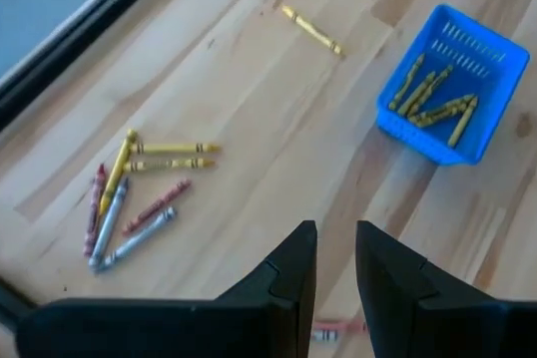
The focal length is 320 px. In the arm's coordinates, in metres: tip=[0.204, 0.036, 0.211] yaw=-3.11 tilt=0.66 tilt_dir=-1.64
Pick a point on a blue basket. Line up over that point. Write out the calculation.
Blue basket: at (451, 84)
Going straight down, the gripper lands at: (302, 268)
Error right in the picture ≈ 0.179 m
Error up in the picture ≈ 0.215 m
Picture right, in the arm's axes = (cos(yaw), sin(yaw)) = (cos(-3.11), sin(-3.11)) = (-1.000, -0.032)
Picture up, in the arm's axes = (-sin(yaw), cos(yaw)) = (0.032, -1.000)
Move = error right × picture right + error up × picture up = 0.179 × (-1.000, -0.032) + 0.215 × (0.032, -1.000) = (-0.172, -0.221) m
Goal = tip + move = (0.204, 0.036) + (-0.172, -0.221) = (0.032, -0.185) m
Distance to move = √((-0.172)² + (-0.221)²) = 0.280 m
Lined up to begin with (within 0.02 m)? 0.280 ≥ 0.02, so no
